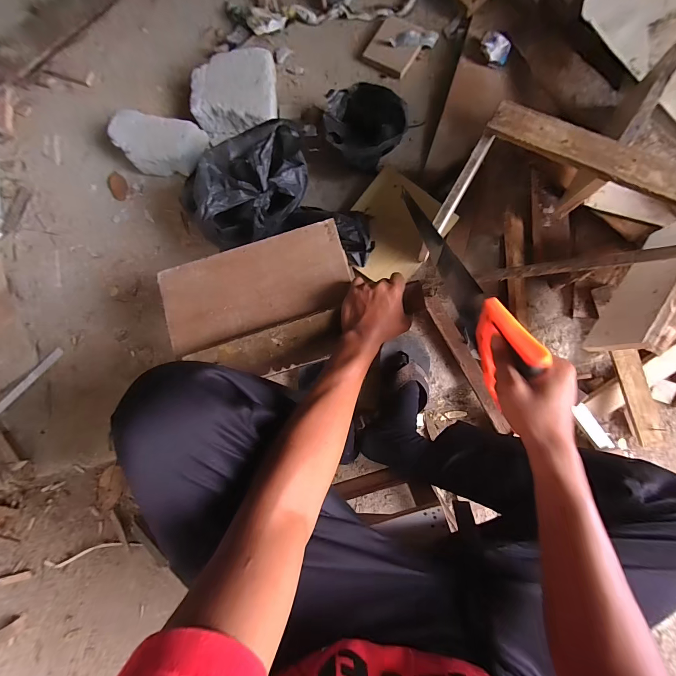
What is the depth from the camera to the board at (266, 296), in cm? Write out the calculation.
Edges: (164, 317), (347, 259)
True span across the view ~ 32.0 cm
Span in pixels = sqrt((347 - 164)**2 + (317 - 259)**2) = 192 px
Focal length ~ 300 px
Distance = focal length * true span / span in pixels = 300 * 32.0 / 192 = 50.0 cm
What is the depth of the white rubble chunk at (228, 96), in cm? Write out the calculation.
Edges: (233, 50), (233, 136)
True span across the view ~ 21.4 cm
Span in pixels = 136 - 50 = 86 px
Distance = focal length * true span / span in pixels = 300 * 21.4 / 86 = 74.7 cm
